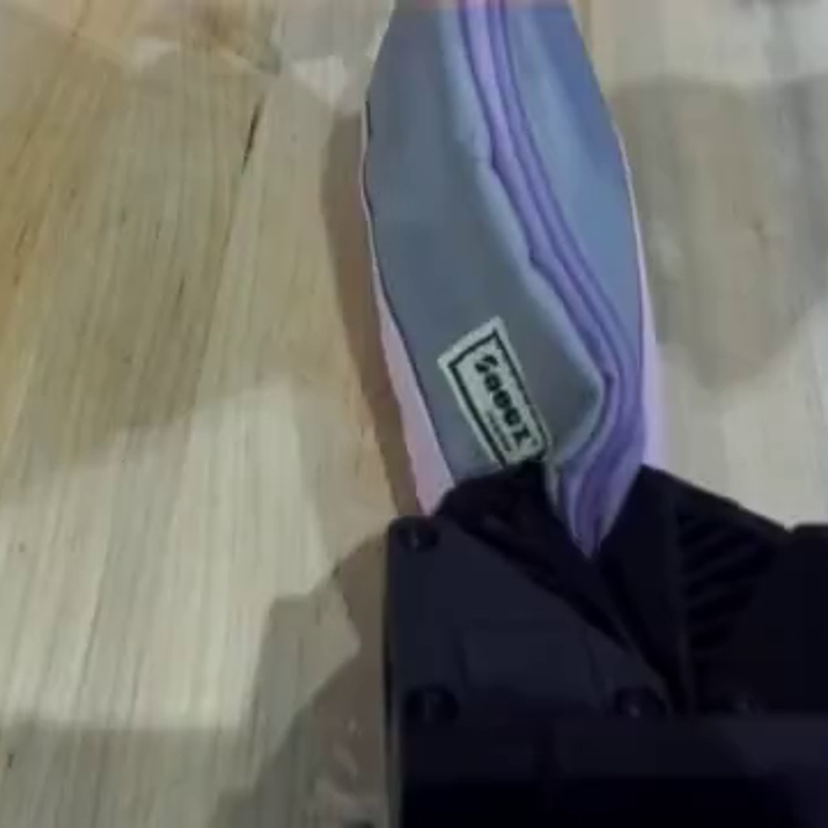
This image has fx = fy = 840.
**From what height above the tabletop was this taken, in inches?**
9.0 inches

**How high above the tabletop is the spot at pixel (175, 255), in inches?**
0.0 inches

